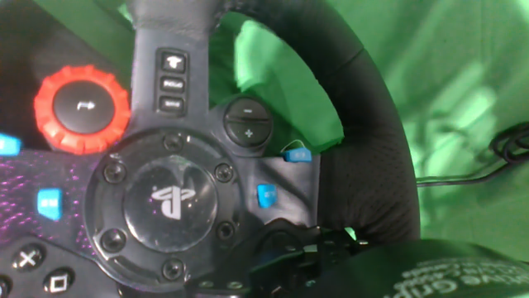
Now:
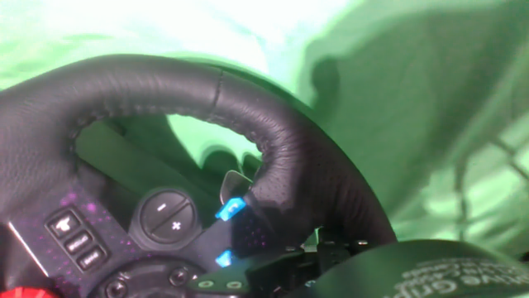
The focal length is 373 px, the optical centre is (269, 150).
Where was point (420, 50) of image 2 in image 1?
out of view
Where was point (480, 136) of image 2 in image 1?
[452, 11]
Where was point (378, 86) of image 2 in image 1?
out of view
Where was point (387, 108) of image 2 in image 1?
out of view
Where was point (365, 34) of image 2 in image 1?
out of view
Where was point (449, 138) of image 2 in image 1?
[421, 16]
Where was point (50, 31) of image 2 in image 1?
out of view
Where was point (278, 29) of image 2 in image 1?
out of view
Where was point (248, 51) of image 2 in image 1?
out of view
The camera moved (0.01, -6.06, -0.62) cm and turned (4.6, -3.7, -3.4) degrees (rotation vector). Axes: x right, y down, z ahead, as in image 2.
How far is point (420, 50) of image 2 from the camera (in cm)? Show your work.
In image 1: out of view, so can't triangulate
Depth ≈ 26.5 cm
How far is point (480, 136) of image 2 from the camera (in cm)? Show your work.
In image 1: (452, 11)
Lens distortion: small
Corrected for the turn = (452, 11) rotated by (-4.6, 3.7, 3.4) degrees = (485, 52)
Shift in y = 52 - 136 = -84 px
Pixels from centre = 52 - 150 = -98 px
Depth = (focal length × move down - pixels from centre × move ahead) / shift = (373 × (-6.06) - (-98) × (-0.62)) / (-84) = (-2260.38 - 60.76) / (-84) = -2321.14 / (-84) = 27.6 cm
